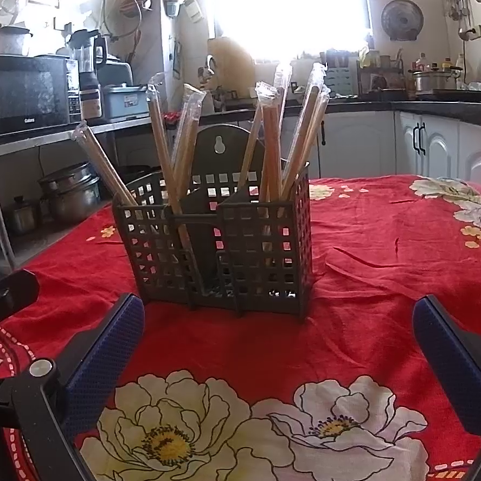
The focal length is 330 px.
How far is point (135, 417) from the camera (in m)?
0.17
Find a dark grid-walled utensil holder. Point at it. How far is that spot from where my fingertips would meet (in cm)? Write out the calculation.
Where the fingertips would meet: at (281, 298), depth ≈ 12.9 cm
Dark grid-walled utensil holder: at (249, 252), depth ≈ 26.7 cm
Forward = object depth - fingertip depth = 26.7 - 12.9 = 13.8 cm
Right of the fingertips ≈ -2.4 cm
Down from the fingertips ≈ 0.1 cm
Straight-line distance = sqrt(forward^2 + right^2 + down^2) = sqrt(13.8^2 + (-2.4)^2 + 0.1^2) = 14.0 cm
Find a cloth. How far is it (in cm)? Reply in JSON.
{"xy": [249, 433], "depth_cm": 16.1}
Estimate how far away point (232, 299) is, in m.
0.29
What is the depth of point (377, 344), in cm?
22.0
